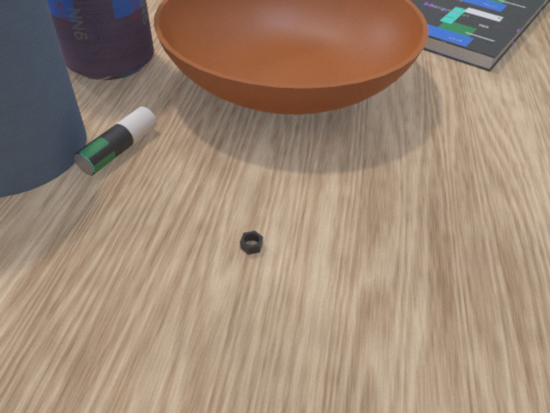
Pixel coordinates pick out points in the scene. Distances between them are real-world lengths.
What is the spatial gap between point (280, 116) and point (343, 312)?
14.2cm

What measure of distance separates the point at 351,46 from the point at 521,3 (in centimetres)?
16.8

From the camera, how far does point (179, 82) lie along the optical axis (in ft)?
1.075

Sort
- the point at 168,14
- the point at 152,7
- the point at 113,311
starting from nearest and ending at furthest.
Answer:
the point at 113,311 < the point at 168,14 < the point at 152,7

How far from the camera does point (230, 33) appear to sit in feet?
1.163

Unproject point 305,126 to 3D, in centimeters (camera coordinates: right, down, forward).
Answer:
(1.8, -4.9, 29.6)

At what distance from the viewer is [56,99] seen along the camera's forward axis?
0.241 meters

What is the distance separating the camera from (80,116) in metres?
0.272

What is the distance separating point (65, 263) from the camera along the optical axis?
21.9 centimetres

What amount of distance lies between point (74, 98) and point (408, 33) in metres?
0.208

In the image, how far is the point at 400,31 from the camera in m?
0.326

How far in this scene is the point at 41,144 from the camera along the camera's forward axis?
24.2cm

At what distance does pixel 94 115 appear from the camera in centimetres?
29.8

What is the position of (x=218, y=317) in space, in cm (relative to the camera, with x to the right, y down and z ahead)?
(-2.3, 4.6, 20.1)

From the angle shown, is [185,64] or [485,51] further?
[485,51]

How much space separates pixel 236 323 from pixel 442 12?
0.313 metres

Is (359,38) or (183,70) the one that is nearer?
(183,70)

